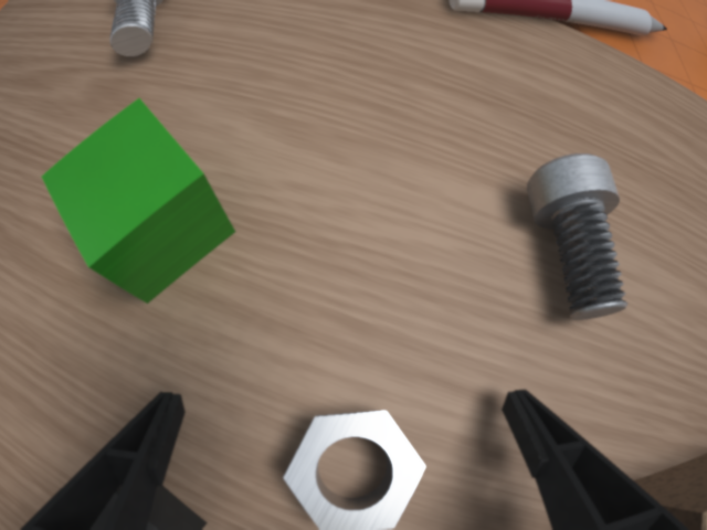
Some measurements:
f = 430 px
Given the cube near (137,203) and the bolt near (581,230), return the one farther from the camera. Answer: The bolt, by depth.
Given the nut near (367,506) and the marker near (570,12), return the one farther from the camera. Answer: The marker, by depth.
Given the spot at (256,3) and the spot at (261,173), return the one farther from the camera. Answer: The spot at (256,3), by depth.
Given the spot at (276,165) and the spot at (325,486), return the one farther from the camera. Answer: The spot at (276,165), by depth.
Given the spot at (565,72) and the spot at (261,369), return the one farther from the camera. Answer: The spot at (565,72), by depth.
